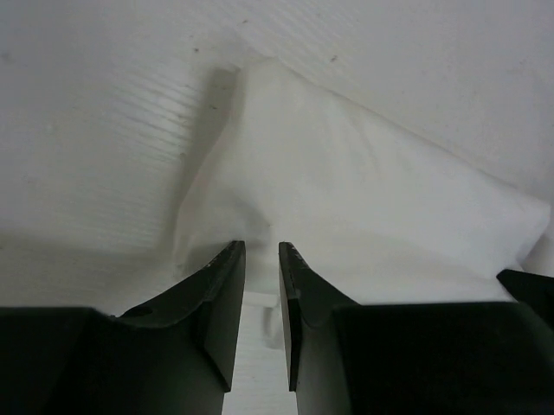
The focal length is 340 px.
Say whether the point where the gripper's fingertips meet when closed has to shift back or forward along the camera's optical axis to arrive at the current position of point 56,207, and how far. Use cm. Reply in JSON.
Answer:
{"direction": "back", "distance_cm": 2.3}

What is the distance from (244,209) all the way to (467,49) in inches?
8.76

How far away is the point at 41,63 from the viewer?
0.387 ft

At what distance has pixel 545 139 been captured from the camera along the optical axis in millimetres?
355

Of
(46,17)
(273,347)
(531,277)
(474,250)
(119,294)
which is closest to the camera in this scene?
(46,17)

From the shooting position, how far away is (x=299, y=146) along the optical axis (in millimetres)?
175

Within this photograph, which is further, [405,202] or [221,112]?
[405,202]

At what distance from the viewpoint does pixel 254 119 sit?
0.16 metres

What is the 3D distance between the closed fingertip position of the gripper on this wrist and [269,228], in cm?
2.6

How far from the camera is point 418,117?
0.23 meters

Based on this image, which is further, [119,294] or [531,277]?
[531,277]

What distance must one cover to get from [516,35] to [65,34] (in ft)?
1.13

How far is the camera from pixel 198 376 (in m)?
0.07

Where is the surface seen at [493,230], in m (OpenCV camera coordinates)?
(0.190, 0.015, 0.285)

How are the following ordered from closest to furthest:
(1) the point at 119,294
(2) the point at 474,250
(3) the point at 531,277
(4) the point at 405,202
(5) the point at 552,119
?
1. (1) the point at 119,294
2. (4) the point at 405,202
3. (2) the point at 474,250
4. (3) the point at 531,277
5. (5) the point at 552,119

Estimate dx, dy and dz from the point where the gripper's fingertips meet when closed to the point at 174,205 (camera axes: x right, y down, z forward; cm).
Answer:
(-3.8, -2.0, 0.2)

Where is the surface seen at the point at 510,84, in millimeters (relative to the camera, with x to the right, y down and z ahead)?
(213, -114, 297)

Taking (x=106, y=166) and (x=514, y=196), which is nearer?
(x=106, y=166)

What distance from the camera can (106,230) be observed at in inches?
5.41

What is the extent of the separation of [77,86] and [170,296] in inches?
3.59

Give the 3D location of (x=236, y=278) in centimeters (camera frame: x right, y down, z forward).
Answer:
(-1.3, 2.7, 13.5)

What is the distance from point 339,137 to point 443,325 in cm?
16.3

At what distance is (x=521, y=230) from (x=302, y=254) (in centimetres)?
24.0

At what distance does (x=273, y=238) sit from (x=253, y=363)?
0.07m

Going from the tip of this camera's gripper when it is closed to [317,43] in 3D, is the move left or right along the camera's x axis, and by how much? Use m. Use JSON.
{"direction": "right", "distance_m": 0.030}

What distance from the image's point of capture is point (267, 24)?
0.532ft

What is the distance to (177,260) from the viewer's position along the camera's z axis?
156 mm
